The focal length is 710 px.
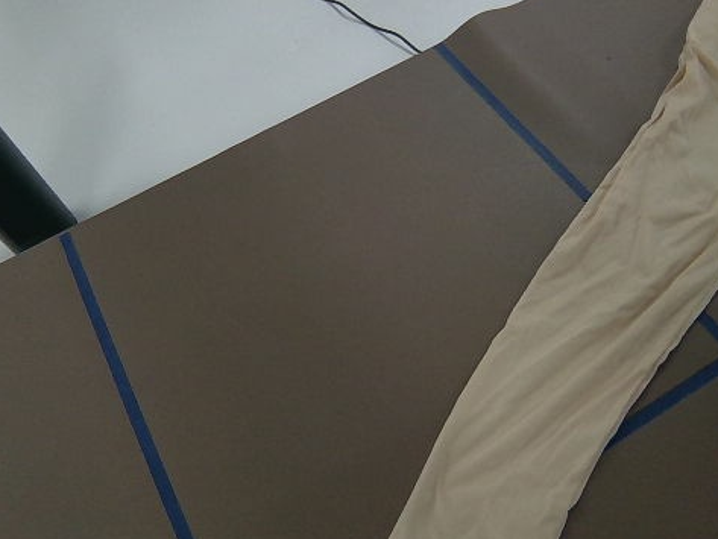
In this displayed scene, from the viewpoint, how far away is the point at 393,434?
511mm

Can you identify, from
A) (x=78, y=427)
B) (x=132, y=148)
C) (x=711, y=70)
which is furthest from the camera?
(x=132, y=148)

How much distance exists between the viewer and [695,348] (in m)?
0.514

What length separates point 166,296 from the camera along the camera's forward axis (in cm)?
59.4

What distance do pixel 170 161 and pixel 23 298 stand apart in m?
0.258

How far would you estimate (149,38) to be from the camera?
0.927 metres

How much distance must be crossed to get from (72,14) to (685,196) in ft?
2.709

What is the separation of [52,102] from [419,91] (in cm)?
49.1

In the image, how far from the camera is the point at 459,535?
1.537 feet

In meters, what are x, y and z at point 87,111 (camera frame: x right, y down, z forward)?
(-0.333, -0.194, 0.870)

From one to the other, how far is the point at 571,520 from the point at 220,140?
1.836 feet

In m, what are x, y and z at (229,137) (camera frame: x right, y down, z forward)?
(-0.149, -0.153, 0.817)

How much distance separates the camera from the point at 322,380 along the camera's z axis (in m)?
0.539

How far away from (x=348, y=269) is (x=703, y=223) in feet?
0.946

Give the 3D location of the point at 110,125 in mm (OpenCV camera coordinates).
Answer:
(-299, -174, 853)

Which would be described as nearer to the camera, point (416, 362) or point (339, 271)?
point (416, 362)

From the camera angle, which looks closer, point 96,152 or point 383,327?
point 383,327

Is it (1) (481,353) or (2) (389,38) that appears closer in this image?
(1) (481,353)

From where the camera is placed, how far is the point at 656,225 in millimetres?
565

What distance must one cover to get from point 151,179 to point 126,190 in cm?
2.9

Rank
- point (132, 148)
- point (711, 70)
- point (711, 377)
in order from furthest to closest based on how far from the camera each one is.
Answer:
1. point (132, 148)
2. point (711, 70)
3. point (711, 377)

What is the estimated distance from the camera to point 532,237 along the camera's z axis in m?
0.578

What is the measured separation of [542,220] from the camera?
23.02 inches
